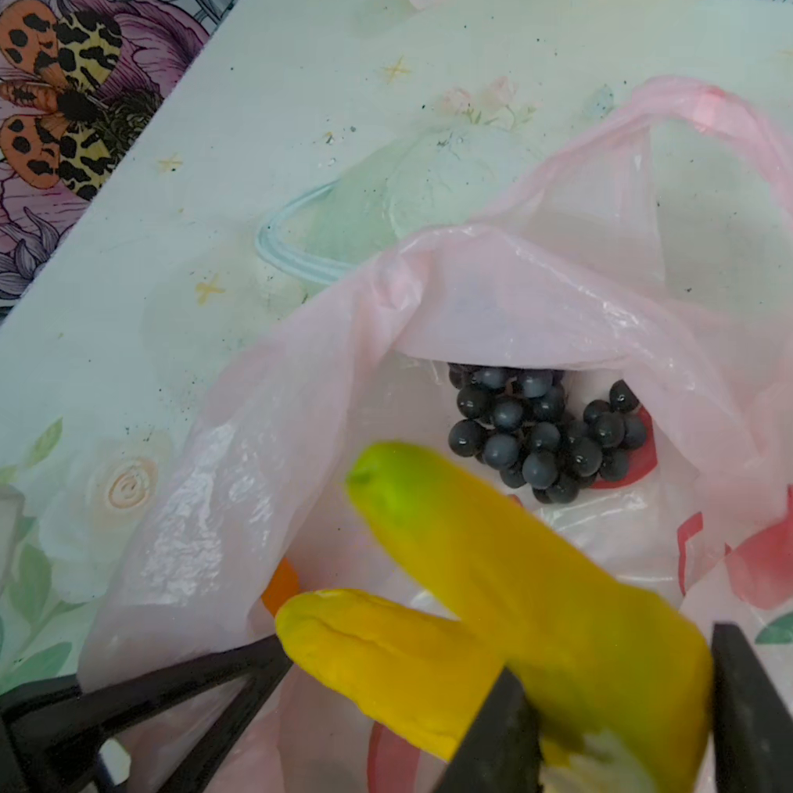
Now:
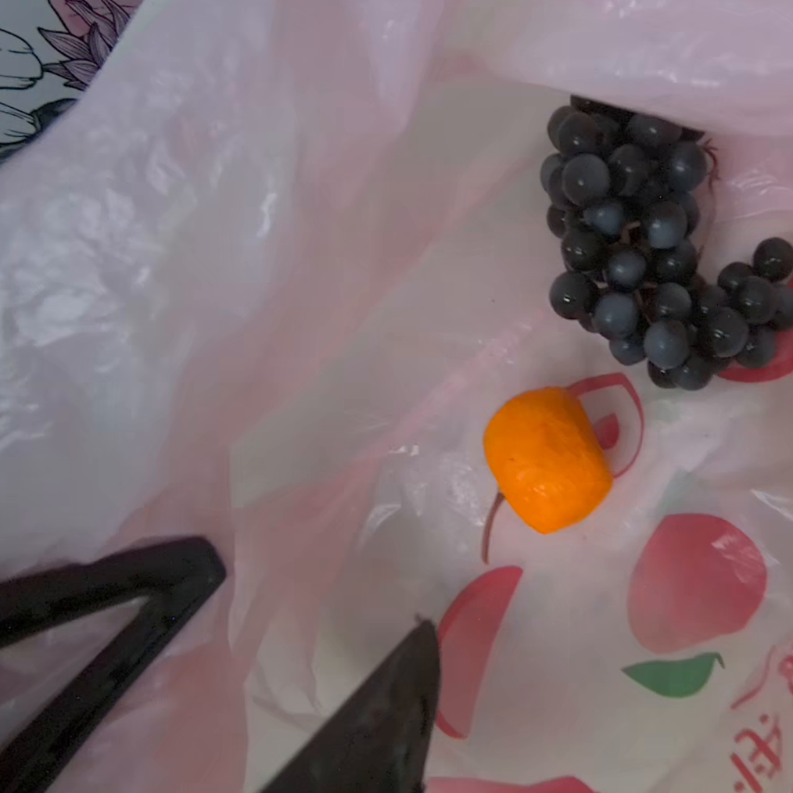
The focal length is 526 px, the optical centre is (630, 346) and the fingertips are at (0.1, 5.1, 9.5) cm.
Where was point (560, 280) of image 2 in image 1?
[456, 427]
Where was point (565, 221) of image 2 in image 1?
[460, 379]
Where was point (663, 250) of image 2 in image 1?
[536, 398]
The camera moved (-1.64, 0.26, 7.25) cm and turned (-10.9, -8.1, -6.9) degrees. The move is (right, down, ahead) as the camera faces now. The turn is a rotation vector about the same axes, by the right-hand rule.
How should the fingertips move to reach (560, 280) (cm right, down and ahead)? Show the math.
In image 1: (456, 427)
Lens distortion: small, but non-square pixels can throw off triangulation
Depth: about 20.4 cm
Right of the camera: about -2.7 cm
Down from the camera: about -2.4 cm
Offset = (right, down, depth) - fingertips = (-2.7, -2.4, 20.4) - (0.1, 5.1, 9.5) = (-2.8, -7.5, 10.9) cm
Between the fingers? no
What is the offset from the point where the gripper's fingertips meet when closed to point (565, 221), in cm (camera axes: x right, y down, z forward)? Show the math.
In image 1: (460, 379)
Lens distortion: small, but non-square pixels can throw off triangulation
Depth: about 21.1 cm
Right of the camera: about -2.6 cm
Down from the camera: about -4.7 cm
Offset = (right, down, depth) - fingertips = (-2.6, -4.7, 21.1) - (0.1, 5.1, 9.5) = (-2.7, -9.8, 11.6) cm
Between the fingers? no
